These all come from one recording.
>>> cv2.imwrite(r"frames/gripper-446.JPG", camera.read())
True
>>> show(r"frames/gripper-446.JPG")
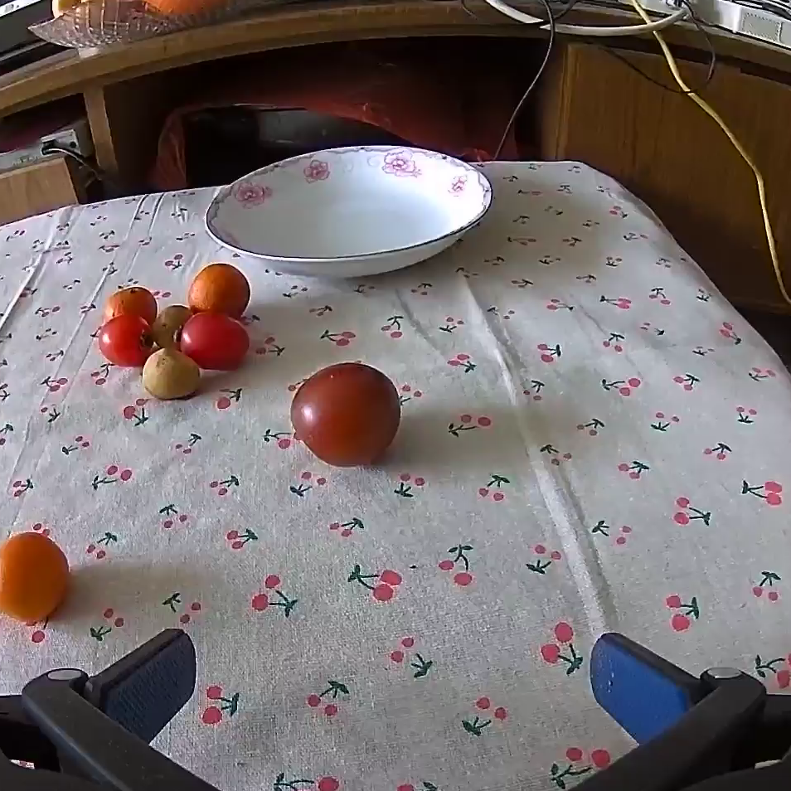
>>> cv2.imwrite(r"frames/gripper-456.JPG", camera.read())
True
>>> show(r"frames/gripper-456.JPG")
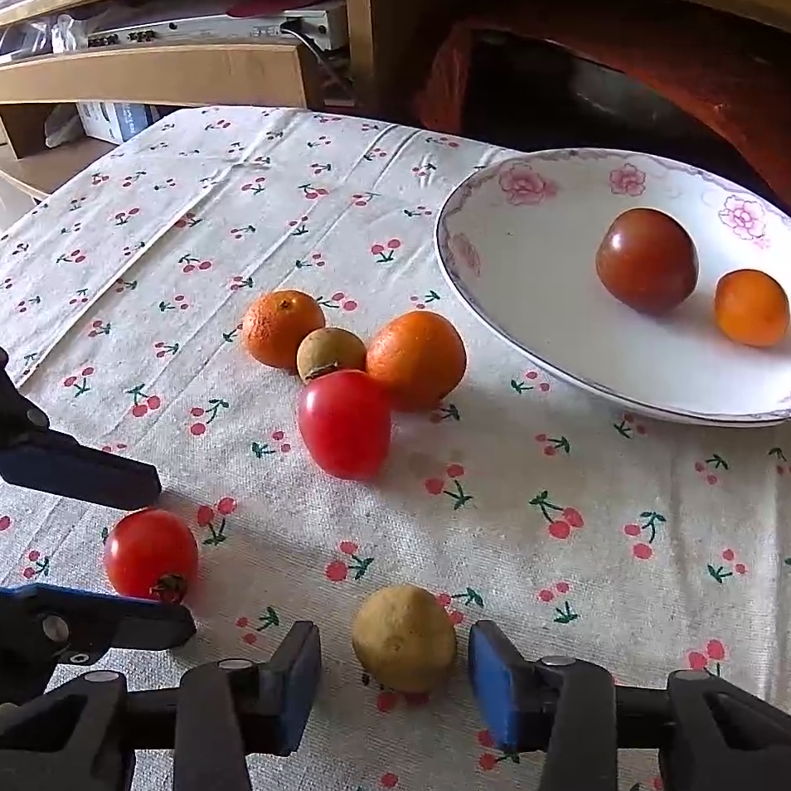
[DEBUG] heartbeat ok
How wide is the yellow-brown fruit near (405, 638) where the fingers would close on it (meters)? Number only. 0.025
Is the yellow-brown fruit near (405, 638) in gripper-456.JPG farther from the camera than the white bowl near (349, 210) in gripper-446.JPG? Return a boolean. False
